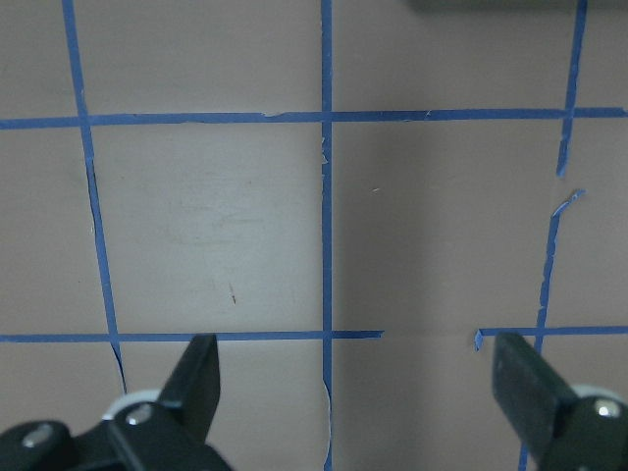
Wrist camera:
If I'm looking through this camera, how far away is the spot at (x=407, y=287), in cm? 49.7
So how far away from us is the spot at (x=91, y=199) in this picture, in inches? 18.4
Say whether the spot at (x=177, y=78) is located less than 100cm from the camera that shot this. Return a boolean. true
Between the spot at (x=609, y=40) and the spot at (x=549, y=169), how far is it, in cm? 12.9
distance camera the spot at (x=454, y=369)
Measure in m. 0.525
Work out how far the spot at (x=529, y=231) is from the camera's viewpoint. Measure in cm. 48.3
